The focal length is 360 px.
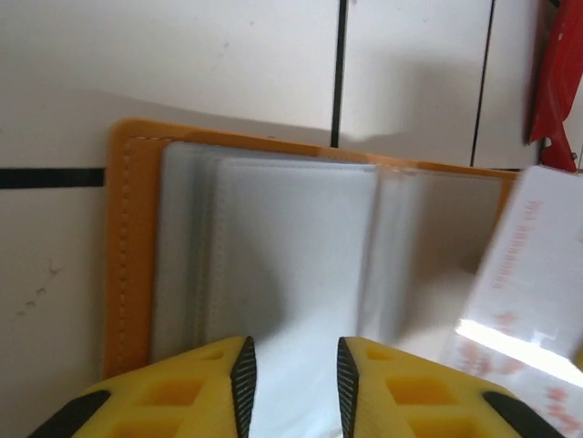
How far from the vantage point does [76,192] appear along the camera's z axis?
0.074m

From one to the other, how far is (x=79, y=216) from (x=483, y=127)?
0.602 feet

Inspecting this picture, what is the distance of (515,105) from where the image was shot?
20.1 cm

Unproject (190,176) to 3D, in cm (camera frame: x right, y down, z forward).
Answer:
(-2.2, -1.0, 8.0)

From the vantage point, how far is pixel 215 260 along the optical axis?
3.21 inches

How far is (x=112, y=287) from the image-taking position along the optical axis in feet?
0.253

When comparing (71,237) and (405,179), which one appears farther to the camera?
(405,179)

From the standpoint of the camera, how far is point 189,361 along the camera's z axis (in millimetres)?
75

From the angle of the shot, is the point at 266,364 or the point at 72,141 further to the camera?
the point at 266,364

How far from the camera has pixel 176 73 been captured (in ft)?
0.270

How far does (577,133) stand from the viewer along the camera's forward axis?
0.285 meters

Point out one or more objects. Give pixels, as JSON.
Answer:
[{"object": "clear sleeves", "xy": [291, 246]}]

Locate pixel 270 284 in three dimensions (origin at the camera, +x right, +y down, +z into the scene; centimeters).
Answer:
(-0.5, 1.6, 9.3)

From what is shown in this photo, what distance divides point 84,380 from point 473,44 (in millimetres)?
192

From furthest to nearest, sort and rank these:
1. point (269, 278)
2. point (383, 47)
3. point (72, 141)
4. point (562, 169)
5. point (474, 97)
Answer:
point (562, 169), point (474, 97), point (383, 47), point (269, 278), point (72, 141)

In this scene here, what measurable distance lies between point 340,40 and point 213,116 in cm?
5.1

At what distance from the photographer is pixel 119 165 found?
0.074 meters

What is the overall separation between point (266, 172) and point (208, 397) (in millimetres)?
49
